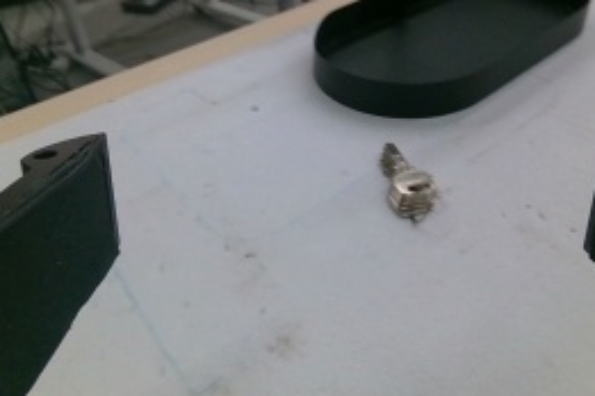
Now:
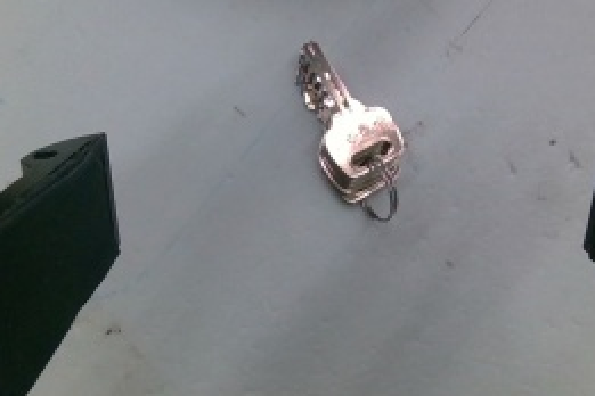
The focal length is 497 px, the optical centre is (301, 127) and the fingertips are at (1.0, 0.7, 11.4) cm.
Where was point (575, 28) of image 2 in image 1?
[543, 161]
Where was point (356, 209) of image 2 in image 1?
[406, 220]
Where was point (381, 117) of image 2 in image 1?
[426, 174]
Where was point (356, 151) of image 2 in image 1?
[411, 183]
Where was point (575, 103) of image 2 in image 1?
[542, 191]
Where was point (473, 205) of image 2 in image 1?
[478, 228]
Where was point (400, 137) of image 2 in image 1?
[436, 183]
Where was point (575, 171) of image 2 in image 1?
[542, 221]
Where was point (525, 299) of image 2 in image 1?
[510, 274]
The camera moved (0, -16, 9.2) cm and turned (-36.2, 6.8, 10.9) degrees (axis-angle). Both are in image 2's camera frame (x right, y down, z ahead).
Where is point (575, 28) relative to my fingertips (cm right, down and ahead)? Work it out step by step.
Same point in image 1: (543, 161)
Lens distortion: small
Without the rotation = (543, 161) rotated by (36.2, -6.8, -10.9) degrees = (483, -231)
Parallax in y = -231 − 28 = -259 px
Pixels from centre = -231 − 127 = -358 px
Depth = (focal length × move down − pixels from centre × move ahead) ÷ parallax = (497 × (-16) − (-358) × 9.2) ÷ (-259) = (-7952 − (-3293.6)) ÷ (-259) = -4658.4 ÷ (-259) = 18.0 cm
Right of the camera = (x − centre x) × depth ÷ focal length = (575 − 301) × 18.0 ÷ 497 = 9.9 cm
Down from the camera = (y − centre y) × depth ÷ focal length = (28 − 127) × 18.0 ÷ 497 = -3.6 cm
Offset = (right, down, depth) − fingertips = (9.9, -3.6, 18.0) − (1.0, 0.7, 11.4) = (8.9, -4.3, 6.6) cm
If I closed now, would that point be between the fingertips? no
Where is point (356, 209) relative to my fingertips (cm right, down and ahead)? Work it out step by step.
Same point in image 1: (406, 220)
Lens distortion: small
Without the rotation = (406, 220) rotated by (36.2, -6.8, -10.9) degrees = (336, -127)
Parallax in y = -127 − 209 = -336 px
Pixels from centre = -127 − 127 = -254 px
Depth = (focal length × move down − pixels from centre × move ahead) ÷ parallax = (497 × (-16) − (-254) × 9.2) ÷ (-336) = (-7952 − (-2336.8)) ÷ (-336) = -5615.2 ÷ (-336) = 16.7 cm
Right of the camera = (x − centre x) × depth ÷ focal length = (356 − 301) × 16.7 ÷ 497 = 1.8 cm
Down from the camera = (y − centre y) × depth ÷ focal length = (209 − 127) × 16.7 ÷ 497 = 2.8 cm
Offset = (right, down, depth) − fingertips = (1.8, 2.8, 16.7) − (1.0, 0.7, 11.4) = (0.8, 2.1, 5.3) cm
If I closed now, would that point be between the fingertips? no
